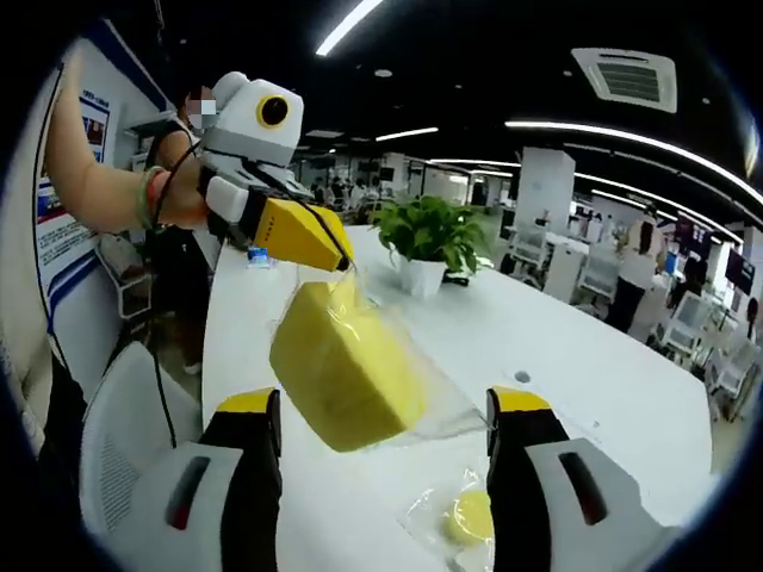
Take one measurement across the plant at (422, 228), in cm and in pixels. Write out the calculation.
Physical size ≈ 33.9 cm
Endpoints: (376, 215), (478, 244)
Size in the image = √((478 − 376)² + (244 − 215)²) = 106 px
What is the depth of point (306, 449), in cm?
29.6
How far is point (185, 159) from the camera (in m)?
0.144
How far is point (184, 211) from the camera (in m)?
0.173
